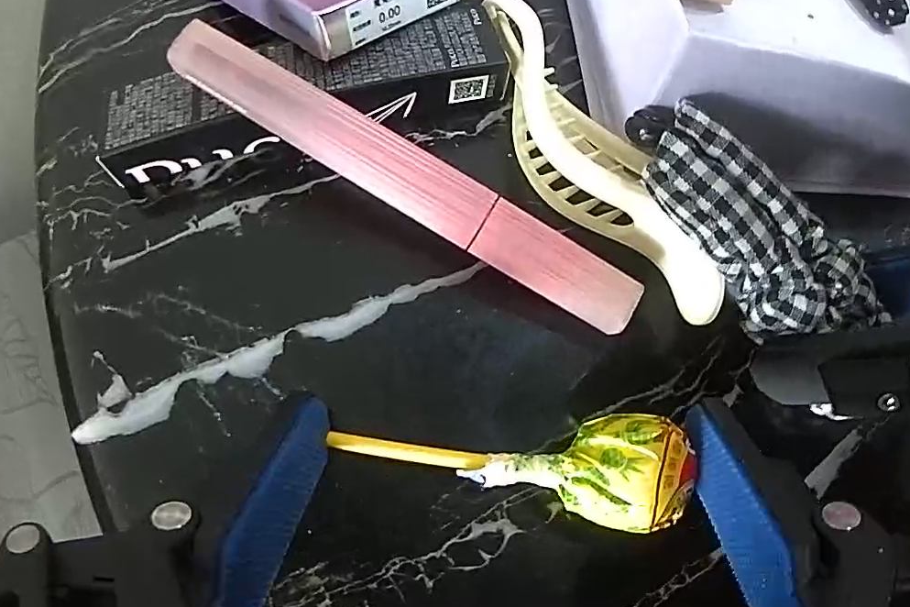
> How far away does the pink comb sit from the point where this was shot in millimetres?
It's roughly 123 mm from the lens.
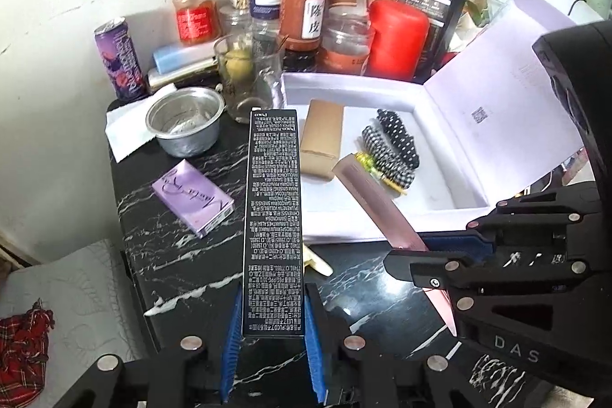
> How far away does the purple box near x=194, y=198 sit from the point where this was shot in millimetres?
It's roughly 287 mm from the lens.
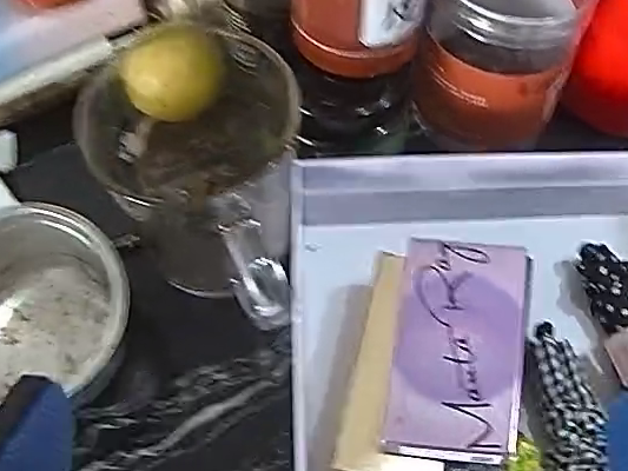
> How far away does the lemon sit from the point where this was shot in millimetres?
It's roughly 359 mm from the lens.
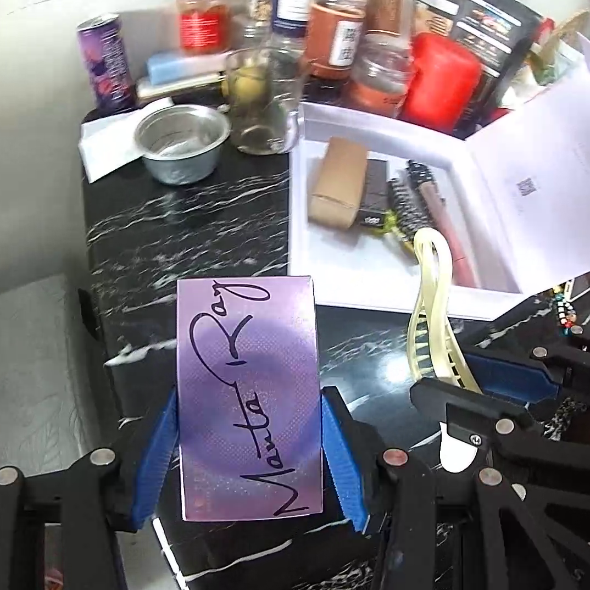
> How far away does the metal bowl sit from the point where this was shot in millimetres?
It's roughly 349 mm from the lens.
